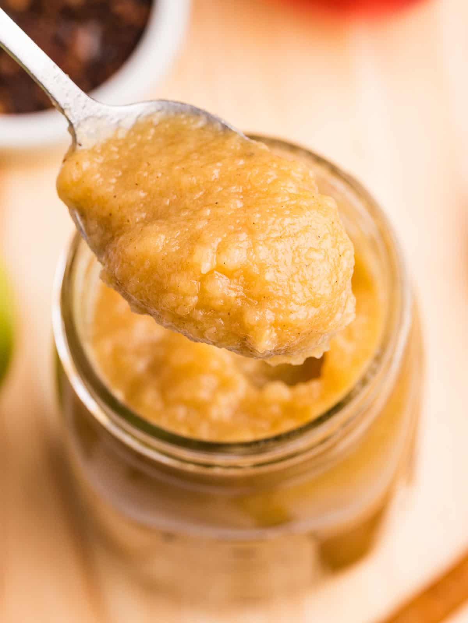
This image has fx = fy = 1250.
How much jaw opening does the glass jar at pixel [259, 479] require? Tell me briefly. To fit around the glass jar at pixel [259, 479], the fingers should spread 8.1 cm.
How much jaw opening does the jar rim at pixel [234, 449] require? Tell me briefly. To fit around the jar rim at pixel [234, 449], the fingers should spread 6.7 cm.
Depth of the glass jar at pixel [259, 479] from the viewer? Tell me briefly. The glass jar at pixel [259, 479] has a depth from the camera of 25.7 cm.
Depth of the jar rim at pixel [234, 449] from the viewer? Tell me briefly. The jar rim at pixel [234, 449] lies at roughly 24.1 cm from the camera.
